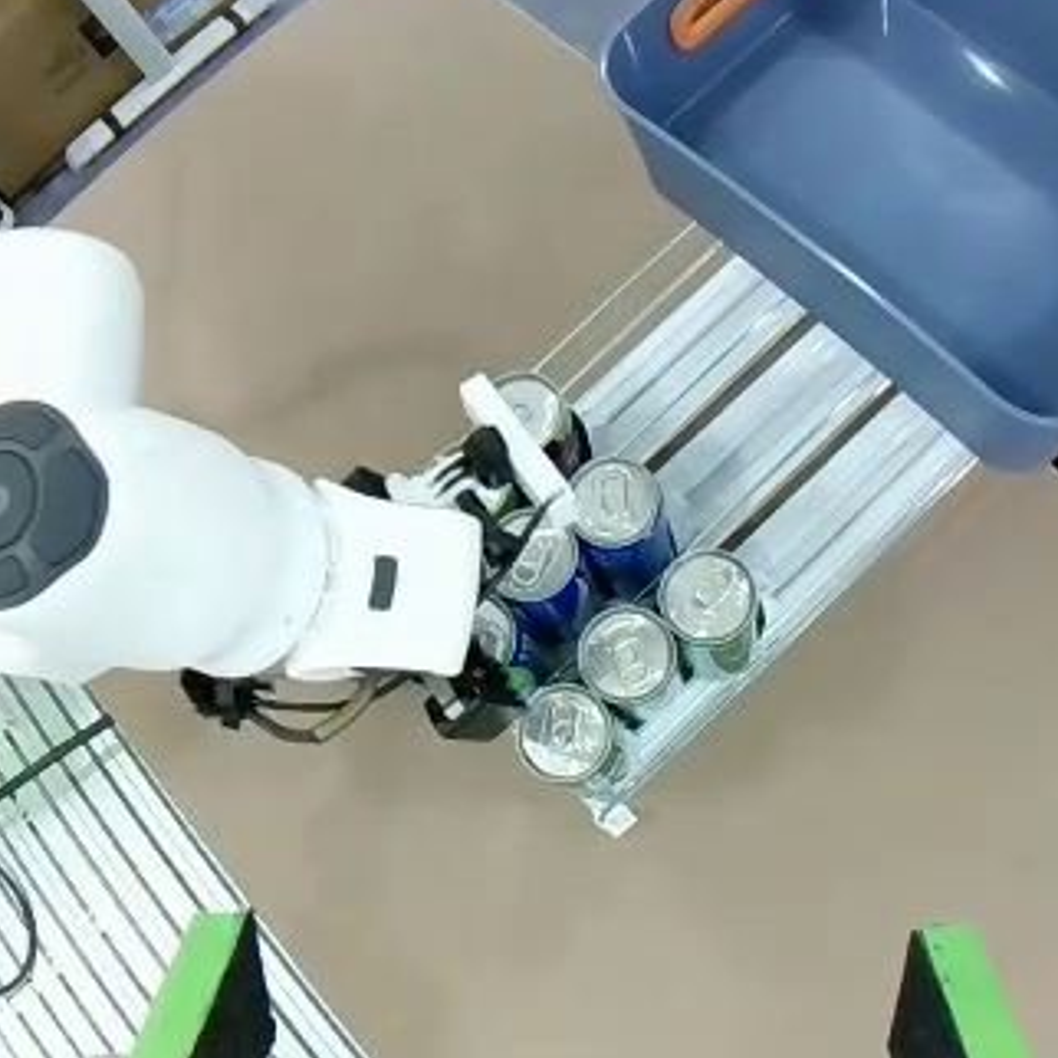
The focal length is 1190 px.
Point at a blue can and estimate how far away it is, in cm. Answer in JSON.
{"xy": [547, 586], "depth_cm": 62.8}
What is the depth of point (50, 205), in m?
1.982
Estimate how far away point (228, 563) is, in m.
0.390
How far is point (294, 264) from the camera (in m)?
0.861
